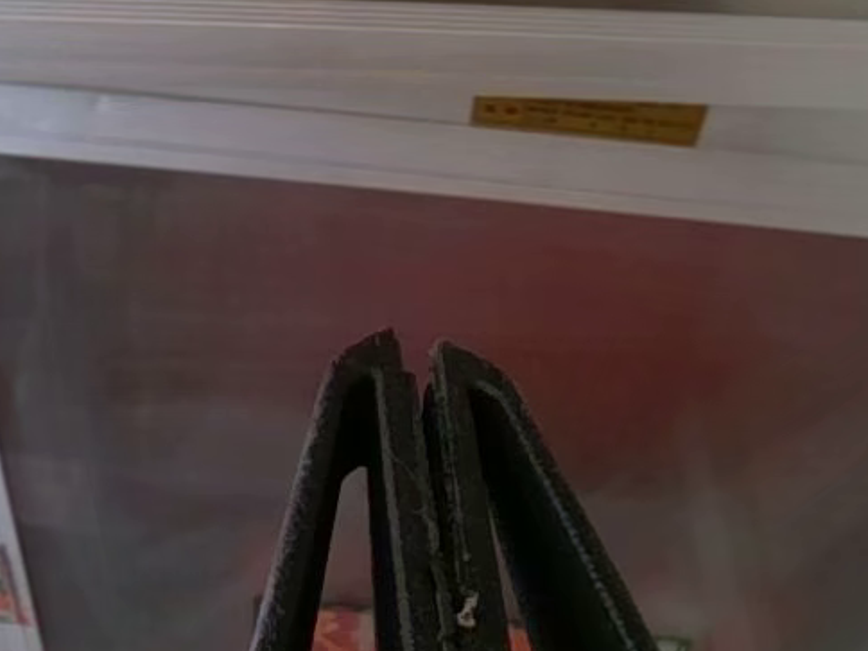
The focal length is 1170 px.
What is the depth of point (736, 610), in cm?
68.0
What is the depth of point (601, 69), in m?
0.434
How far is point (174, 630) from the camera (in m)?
0.764
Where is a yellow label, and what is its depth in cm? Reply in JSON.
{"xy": [651, 122], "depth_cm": 44.8}
